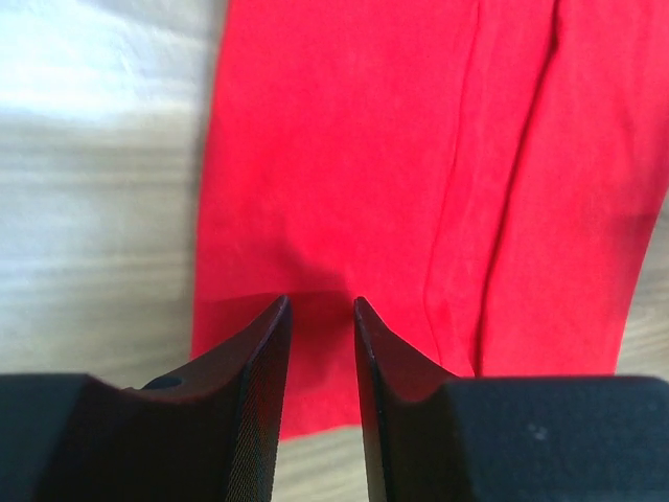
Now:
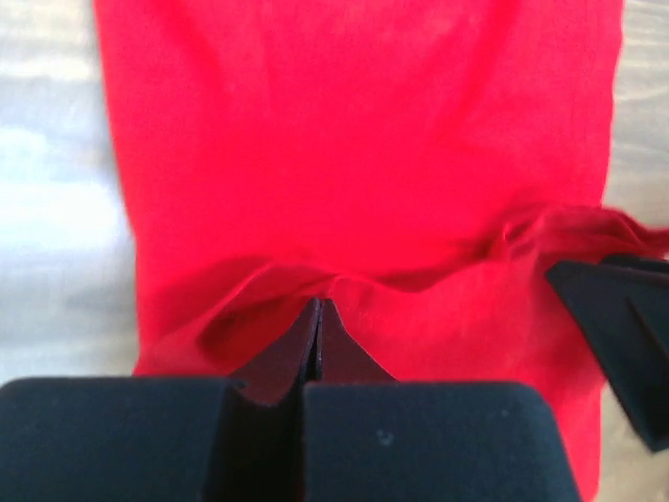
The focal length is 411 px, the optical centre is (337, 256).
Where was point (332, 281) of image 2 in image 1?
moved
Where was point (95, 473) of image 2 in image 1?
on the gripper
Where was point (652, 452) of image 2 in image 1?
out of view
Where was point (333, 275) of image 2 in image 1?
moved
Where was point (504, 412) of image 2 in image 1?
on the gripper
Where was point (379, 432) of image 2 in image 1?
on the gripper
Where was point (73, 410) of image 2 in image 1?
on the gripper
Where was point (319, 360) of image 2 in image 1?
on the gripper
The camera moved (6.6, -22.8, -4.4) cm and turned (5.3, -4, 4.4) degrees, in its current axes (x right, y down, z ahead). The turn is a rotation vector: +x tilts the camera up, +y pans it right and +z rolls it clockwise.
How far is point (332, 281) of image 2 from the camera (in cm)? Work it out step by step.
Match in image 1: it moved, so can't triangulate
Depth ≈ 17.0 cm
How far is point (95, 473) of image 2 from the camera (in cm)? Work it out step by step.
Match in image 1: it moves with the camera, so can't triangulate
Depth ≈ 2.9 cm
